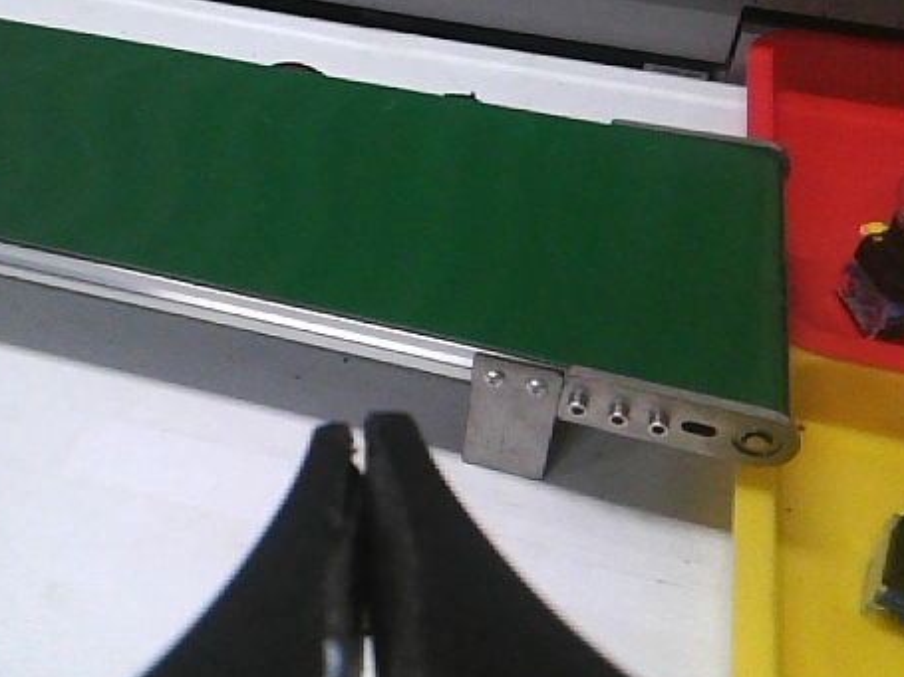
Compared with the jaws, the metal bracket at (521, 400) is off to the right.
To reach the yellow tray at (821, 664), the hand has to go right.
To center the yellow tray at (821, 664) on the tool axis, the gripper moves 6 in to the right and 7 in down.
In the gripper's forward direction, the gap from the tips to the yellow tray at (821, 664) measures 7 in.
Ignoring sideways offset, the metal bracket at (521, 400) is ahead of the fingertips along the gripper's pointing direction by 9 in.
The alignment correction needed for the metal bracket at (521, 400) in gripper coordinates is 2 in to the right and 5 in down.
